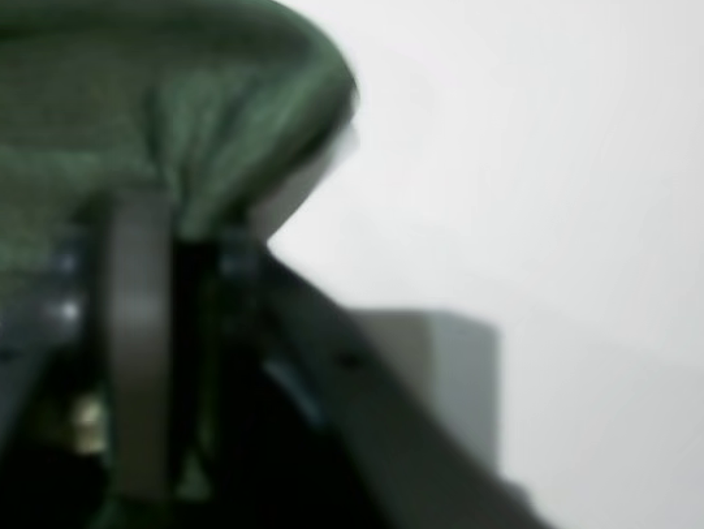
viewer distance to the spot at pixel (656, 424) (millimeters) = 137
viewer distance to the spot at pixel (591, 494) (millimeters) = 136
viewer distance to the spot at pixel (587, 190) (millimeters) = 133
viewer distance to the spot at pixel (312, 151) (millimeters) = 126
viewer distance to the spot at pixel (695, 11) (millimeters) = 133
